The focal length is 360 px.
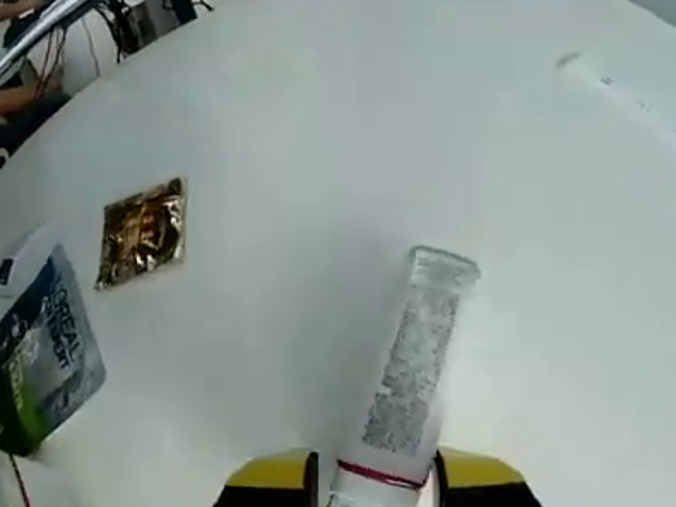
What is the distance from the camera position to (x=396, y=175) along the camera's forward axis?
18.5 cm

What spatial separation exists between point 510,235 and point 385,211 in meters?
0.06

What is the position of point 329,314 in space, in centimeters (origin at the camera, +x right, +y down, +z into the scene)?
(-0.4, 2.5, 14.8)

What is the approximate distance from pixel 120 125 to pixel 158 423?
0.869ft

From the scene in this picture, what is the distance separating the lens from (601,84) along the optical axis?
22.6 cm

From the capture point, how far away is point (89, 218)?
21.0cm

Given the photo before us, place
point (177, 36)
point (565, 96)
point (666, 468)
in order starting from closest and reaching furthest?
point (666, 468) → point (565, 96) → point (177, 36)

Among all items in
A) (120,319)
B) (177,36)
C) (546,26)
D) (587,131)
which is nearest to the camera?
(120,319)

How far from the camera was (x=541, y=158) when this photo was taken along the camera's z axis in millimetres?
182

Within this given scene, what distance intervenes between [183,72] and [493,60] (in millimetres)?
283

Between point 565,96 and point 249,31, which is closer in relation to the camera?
point 565,96

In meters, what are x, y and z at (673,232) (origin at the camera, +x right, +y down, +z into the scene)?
(0.196, -0.020, 0.145)

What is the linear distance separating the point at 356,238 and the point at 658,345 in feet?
0.51

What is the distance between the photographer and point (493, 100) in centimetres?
21.5

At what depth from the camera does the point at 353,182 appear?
186 millimetres

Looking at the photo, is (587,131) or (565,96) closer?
(587,131)

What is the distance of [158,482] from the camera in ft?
0.38

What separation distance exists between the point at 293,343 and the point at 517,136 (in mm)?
175

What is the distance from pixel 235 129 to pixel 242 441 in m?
0.19

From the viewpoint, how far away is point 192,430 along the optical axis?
0.13 meters

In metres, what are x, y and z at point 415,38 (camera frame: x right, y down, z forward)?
(0.062, -0.194, 0.276)

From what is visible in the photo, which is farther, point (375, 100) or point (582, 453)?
point (375, 100)

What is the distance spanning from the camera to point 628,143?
0.19m
